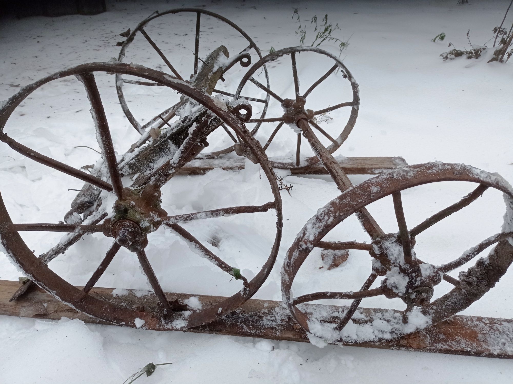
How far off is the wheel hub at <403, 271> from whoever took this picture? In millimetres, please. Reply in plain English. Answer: The wheel hub at <403, 271> sits 794 mm from the camera.
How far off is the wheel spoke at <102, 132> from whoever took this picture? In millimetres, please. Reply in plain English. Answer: The wheel spoke at <102, 132> sits 791 mm from the camera.
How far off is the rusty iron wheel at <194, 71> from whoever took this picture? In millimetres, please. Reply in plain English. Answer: The rusty iron wheel at <194, 71> sits 1375 mm from the camera.
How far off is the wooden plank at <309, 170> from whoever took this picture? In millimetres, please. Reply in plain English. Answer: The wooden plank at <309, 170> sits 1456 mm from the camera.
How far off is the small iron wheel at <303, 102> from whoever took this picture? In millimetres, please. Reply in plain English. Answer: The small iron wheel at <303, 102> sits 1302 mm from the camera.
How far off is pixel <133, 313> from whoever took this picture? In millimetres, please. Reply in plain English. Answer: Pixel <133, 313> sits 968 mm from the camera.
